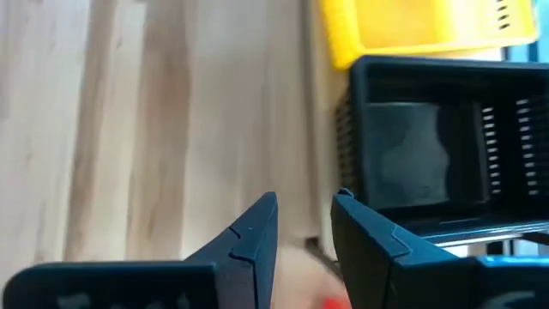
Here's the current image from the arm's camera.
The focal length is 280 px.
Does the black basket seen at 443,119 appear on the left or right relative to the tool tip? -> right
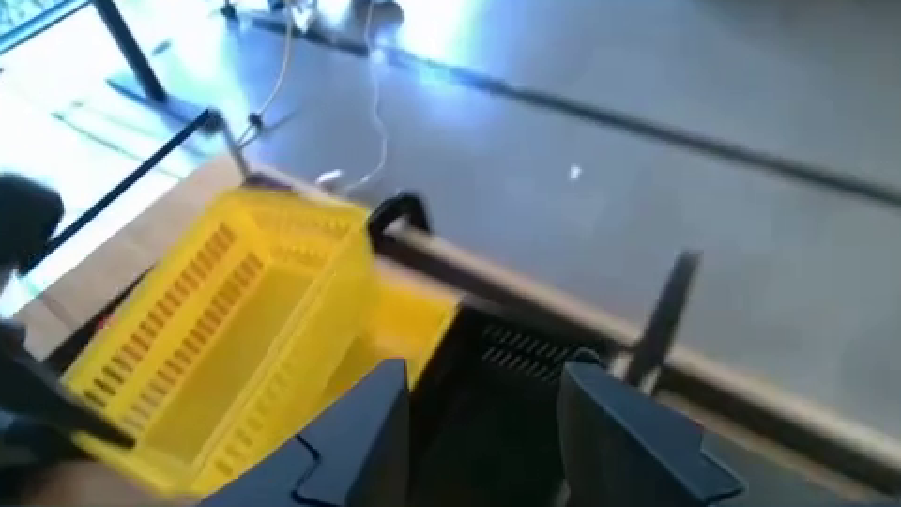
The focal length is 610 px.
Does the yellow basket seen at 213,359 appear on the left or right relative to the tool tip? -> left
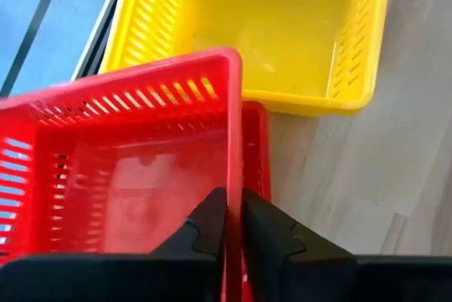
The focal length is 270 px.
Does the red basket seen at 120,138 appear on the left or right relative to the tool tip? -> left
